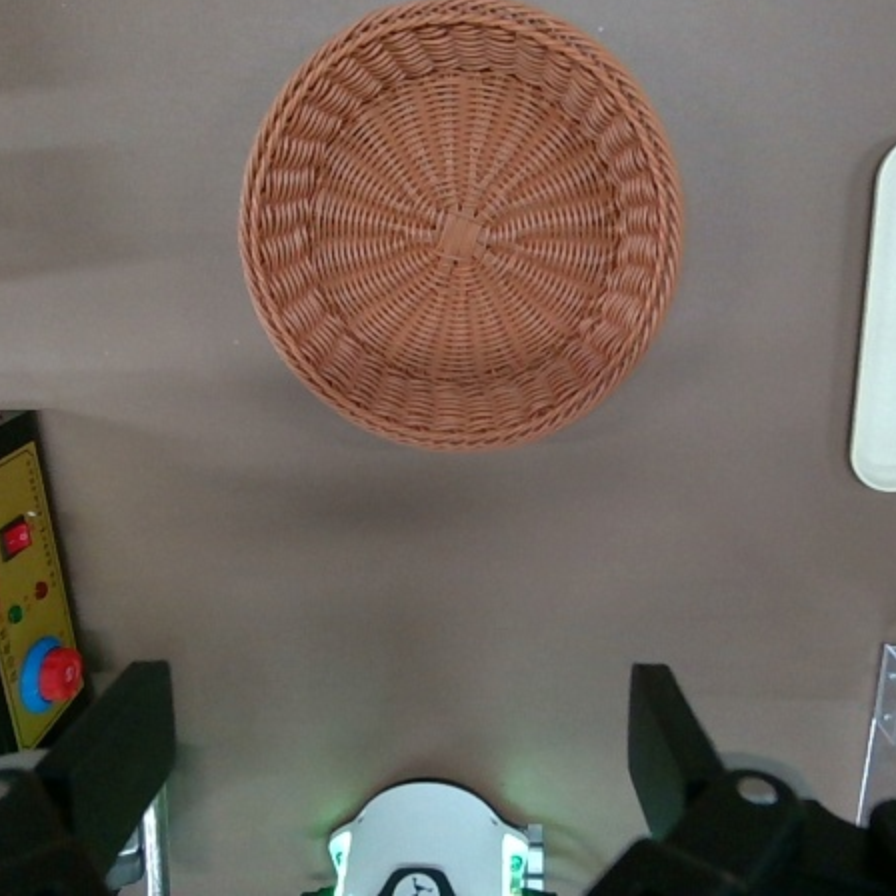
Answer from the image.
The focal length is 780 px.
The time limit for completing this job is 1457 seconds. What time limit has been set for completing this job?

1457 seconds

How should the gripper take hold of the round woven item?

Grasp it gently by its rim so that the weave is not crushed.

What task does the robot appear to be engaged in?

Tabletop object manipulation

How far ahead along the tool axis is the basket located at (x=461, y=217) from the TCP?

roughly 41.4 cm

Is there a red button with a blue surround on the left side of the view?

Yes, there is.

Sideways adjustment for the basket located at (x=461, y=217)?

right 1.1 cm

